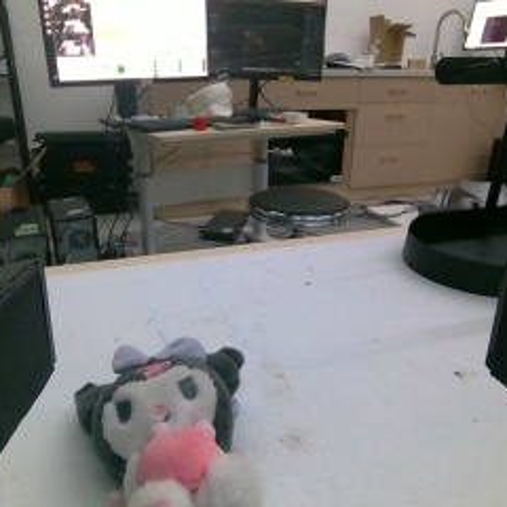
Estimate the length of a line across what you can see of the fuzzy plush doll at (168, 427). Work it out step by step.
True span ≈ 5.9 cm
Edges: (94, 437), (232, 419)
Apparent span = √((232 − 94)² + (437 − 419)²) = 139 px
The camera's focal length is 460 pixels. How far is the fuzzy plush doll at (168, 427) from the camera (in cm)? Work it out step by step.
Depth = focal length × true span / apparent span = 460 × 5.9 / 139 = 19.5 cm
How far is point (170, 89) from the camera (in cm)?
242.2
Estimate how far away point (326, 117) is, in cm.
283.4
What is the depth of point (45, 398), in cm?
27.2
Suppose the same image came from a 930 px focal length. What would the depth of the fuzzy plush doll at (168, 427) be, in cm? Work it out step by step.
Depth = focal length × true span / apparent span = 930 × 5.9 / 139 = 39.5 cm
